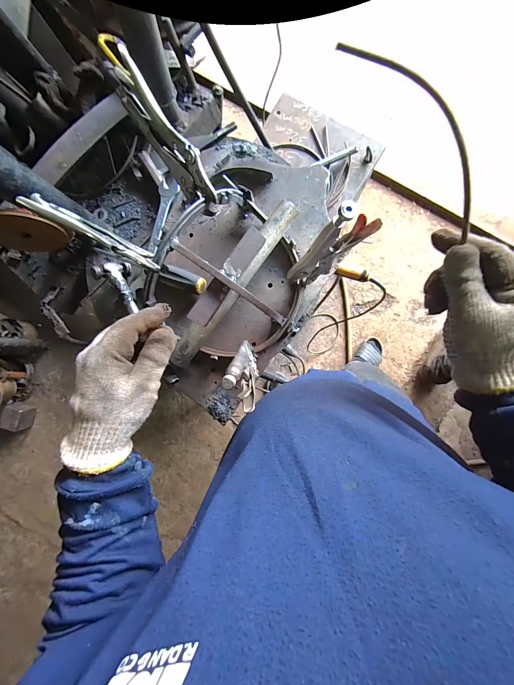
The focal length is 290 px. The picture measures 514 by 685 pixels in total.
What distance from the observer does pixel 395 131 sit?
1.35 m

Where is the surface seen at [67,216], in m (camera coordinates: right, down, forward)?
(-0.231, -0.155, 0.354)

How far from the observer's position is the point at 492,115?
4.851 ft

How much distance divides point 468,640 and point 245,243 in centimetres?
37.3

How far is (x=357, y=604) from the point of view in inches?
6.07

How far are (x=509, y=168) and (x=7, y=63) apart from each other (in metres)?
1.92

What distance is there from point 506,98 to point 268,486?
2.23 metres

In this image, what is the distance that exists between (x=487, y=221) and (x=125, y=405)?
159.3 centimetres

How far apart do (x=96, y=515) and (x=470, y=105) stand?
7.566 feet

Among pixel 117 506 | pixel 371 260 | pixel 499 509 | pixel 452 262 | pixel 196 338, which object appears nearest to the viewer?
pixel 499 509

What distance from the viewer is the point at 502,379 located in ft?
0.83

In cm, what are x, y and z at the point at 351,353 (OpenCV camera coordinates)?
(40.1, 4.9, 122.8)

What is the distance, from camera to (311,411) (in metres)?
0.29

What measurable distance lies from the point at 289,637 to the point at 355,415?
169 mm

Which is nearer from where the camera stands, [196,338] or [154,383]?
[154,383]

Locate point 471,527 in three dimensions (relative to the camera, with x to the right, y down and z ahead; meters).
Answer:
(0.128, 0.111, 0.174)

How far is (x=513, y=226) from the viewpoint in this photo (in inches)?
46.80

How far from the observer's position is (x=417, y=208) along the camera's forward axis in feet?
4.04

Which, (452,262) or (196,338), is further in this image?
(196,338)

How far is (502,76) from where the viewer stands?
165.0 centimetres

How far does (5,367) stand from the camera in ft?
4.21

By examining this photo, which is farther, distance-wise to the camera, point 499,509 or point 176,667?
point 499,509

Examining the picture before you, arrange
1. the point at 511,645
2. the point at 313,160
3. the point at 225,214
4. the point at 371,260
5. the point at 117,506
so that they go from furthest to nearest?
the point at 371,260 → the point at 313,160 → the point at 225,214 → the point at 117,506 → the point at 511,645
